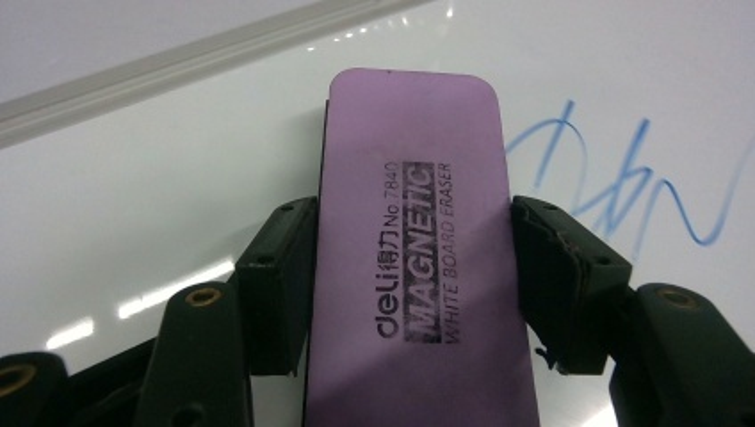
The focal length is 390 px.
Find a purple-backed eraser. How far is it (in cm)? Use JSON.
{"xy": [421, 349], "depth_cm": 7.7}
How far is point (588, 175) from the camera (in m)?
0.14
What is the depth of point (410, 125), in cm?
9.8
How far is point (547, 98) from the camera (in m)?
0.15
